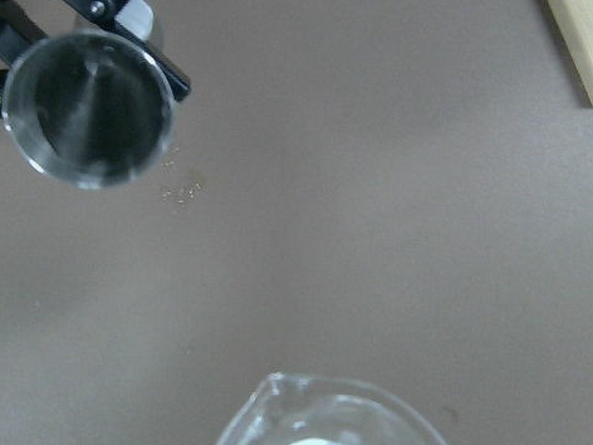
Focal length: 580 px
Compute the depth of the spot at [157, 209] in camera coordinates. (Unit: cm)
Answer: 38.6
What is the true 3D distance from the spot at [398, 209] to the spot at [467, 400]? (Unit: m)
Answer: 0.140
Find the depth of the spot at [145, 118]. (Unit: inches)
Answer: 7.9
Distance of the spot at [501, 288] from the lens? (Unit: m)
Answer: 0.401
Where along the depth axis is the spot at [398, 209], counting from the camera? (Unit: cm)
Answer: 39.2
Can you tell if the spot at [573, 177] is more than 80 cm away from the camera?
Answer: no
